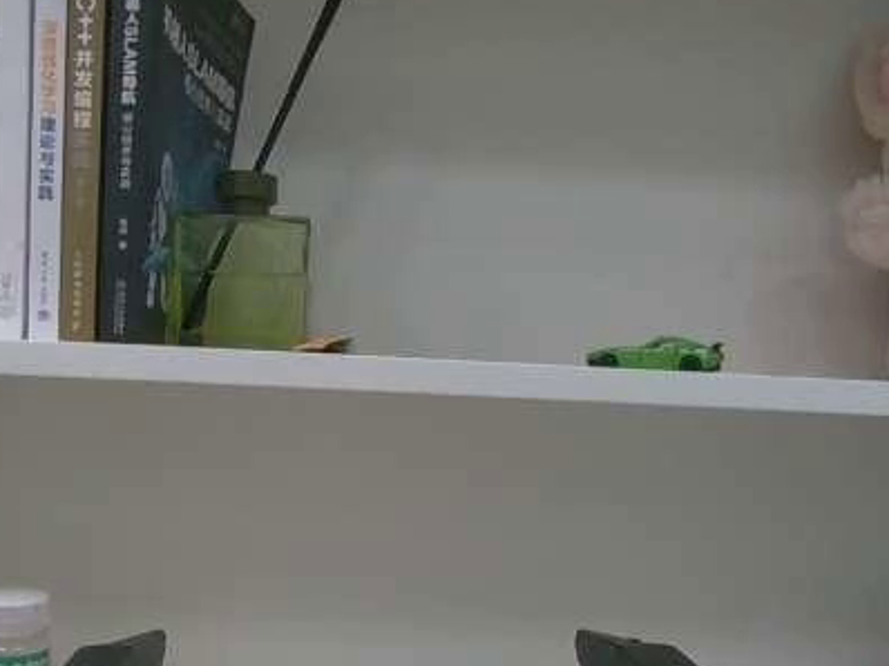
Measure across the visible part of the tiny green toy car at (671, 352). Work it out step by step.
Real size ≈ 7.2 cm
Edges: (599, 350), (722, 355)
Apparent size = sqrt((722 - 599)^2 + (355 - 350)^2) = 123 px
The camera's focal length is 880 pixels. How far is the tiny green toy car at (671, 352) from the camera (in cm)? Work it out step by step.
Depth = focal length * real size / apparent size = 880 * 7.2 / 123 = 51.5 cm
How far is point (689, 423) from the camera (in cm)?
69.0
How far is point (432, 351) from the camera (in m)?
0.65
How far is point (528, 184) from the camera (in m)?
0.69
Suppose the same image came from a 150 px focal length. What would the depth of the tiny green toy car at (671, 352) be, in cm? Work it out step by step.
Depth = focal length * real size / apparent size = 150 * 7.2 / 123 = 8.8 cm
